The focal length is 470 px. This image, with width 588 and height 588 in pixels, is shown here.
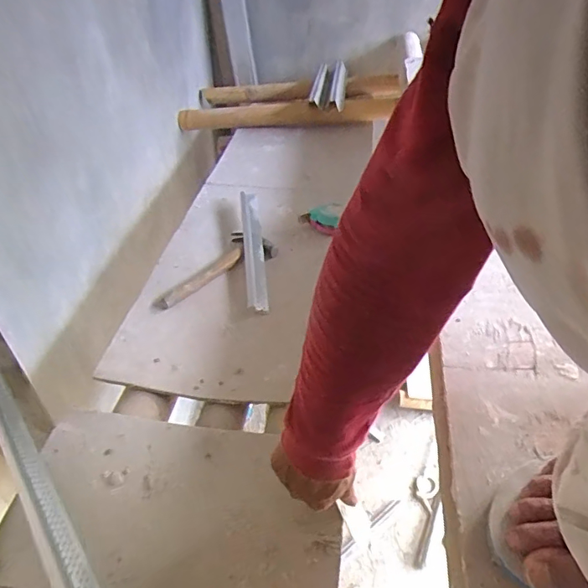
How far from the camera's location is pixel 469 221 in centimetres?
28.1

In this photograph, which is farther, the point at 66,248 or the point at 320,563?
the point at 66,248

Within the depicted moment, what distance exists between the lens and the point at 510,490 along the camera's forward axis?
0.389m

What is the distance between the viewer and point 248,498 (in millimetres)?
603

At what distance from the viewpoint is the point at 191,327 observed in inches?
32.92

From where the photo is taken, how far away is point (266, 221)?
111.7cm

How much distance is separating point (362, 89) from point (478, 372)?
1.295 metres

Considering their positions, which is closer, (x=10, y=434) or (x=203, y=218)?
(x=10, y=434)

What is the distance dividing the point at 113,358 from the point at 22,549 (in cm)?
27.8

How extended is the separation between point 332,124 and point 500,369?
45.36 inches

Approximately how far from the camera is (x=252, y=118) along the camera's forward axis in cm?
161.2

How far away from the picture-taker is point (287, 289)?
36.48 inches

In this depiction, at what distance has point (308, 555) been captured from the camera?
1.791 feet

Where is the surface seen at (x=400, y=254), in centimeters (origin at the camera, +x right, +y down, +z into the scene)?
(6.9, -2.6, 30.8)

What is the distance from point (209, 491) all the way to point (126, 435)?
14.7cm

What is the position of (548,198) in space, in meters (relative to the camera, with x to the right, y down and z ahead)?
(0.062, -0.023, 0.115)

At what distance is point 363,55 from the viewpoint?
6.244ft

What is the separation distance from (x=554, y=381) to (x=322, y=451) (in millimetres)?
246

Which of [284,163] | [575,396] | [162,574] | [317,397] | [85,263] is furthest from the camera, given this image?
[284,163]

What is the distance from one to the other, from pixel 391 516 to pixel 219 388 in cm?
152.4

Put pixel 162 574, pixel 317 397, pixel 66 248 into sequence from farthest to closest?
pixel 66 248 → pixel 162 574 → pixel 317 397

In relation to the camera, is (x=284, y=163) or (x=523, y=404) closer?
(x=523, y=404)

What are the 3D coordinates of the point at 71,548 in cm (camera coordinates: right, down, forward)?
(-23.8, 27.2, 50.7)
